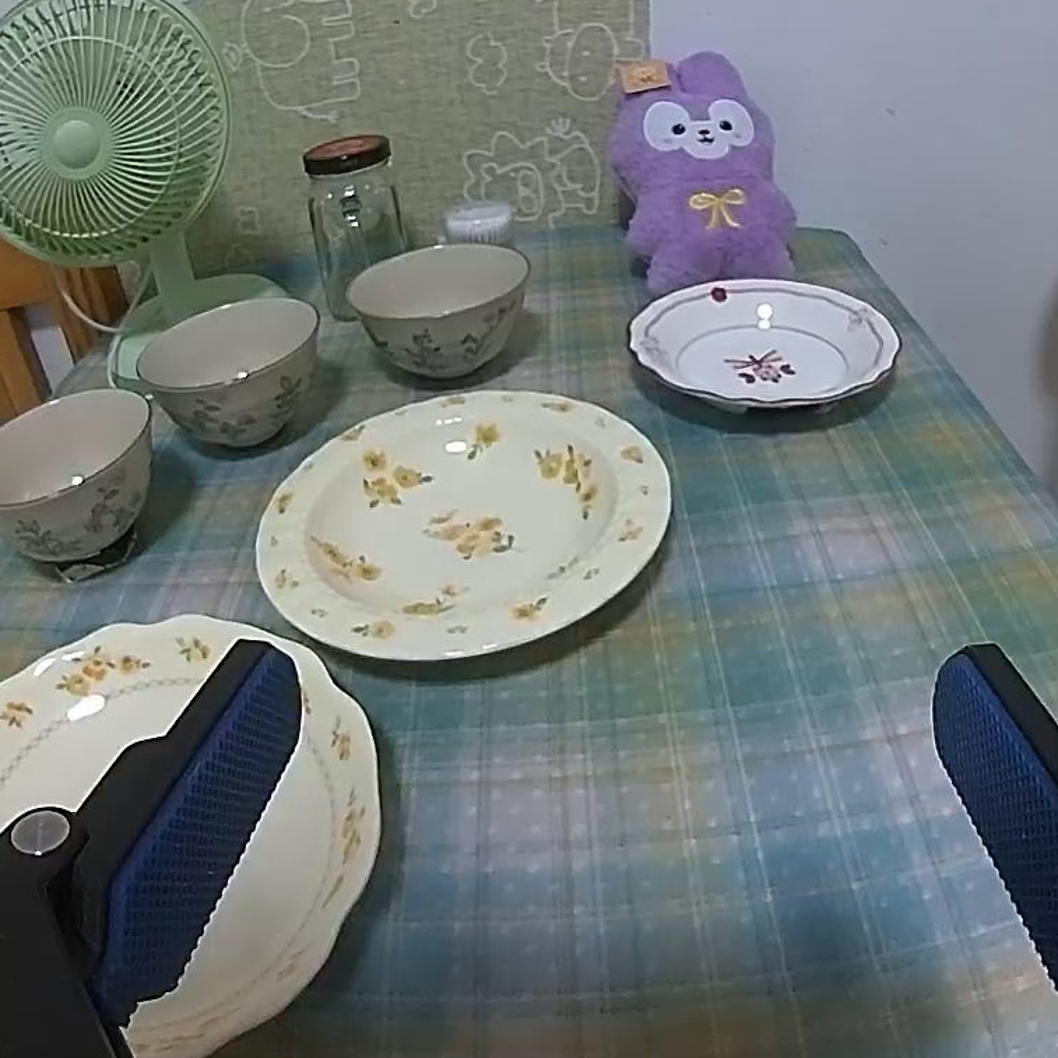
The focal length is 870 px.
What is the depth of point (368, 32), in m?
0.69
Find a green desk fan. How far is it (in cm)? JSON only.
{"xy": [88, 111], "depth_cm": 47.6}
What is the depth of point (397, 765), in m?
0.32
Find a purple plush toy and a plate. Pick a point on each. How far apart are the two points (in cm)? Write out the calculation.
Purple plush toy: pixel (693, 148), depth ≈ 65.9 cm
Plate: pixel (477, 520), depth ≈ 44.4 cm
Gap in the image plane ≈ 29.7 cm
Depth gap = 65.9 − 44.4 = 21.5 cm
Distance = √(gap in the image plane² + depth gap²) = √(29.7² + 21.5²) = 36.7 cm
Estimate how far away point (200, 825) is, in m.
0.08
